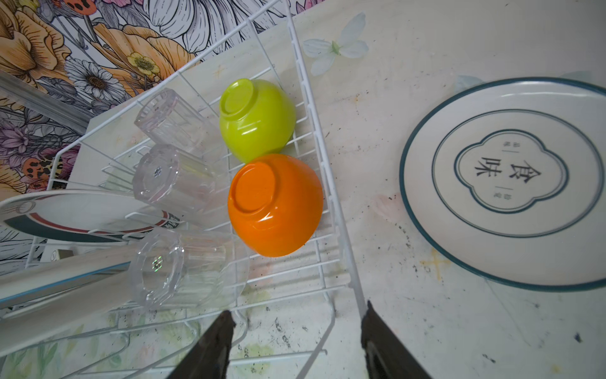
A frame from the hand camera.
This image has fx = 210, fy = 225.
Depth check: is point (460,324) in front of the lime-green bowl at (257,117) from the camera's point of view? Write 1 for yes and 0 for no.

1

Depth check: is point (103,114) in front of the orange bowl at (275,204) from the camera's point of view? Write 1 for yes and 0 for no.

0

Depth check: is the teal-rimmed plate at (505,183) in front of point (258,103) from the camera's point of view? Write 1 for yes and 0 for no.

1

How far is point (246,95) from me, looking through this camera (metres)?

0.256

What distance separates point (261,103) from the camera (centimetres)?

25.6

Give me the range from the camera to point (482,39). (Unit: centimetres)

24.4

